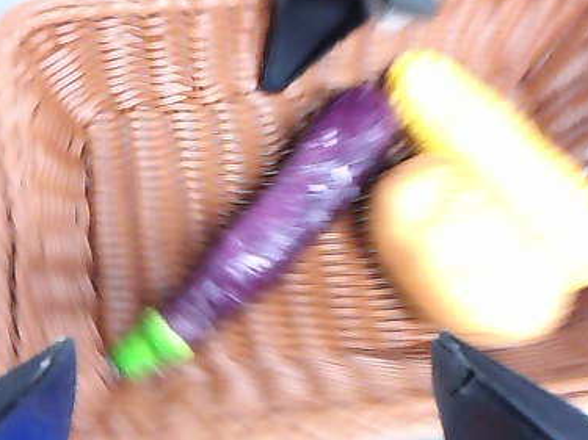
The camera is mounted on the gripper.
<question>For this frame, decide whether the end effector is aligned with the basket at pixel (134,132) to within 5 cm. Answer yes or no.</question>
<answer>no</answer>
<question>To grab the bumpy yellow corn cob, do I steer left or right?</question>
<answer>right</answer>
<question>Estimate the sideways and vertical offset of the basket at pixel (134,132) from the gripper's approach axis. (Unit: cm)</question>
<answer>7 left, 3 down</answer>
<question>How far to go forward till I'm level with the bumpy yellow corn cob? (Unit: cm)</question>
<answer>24</answer>
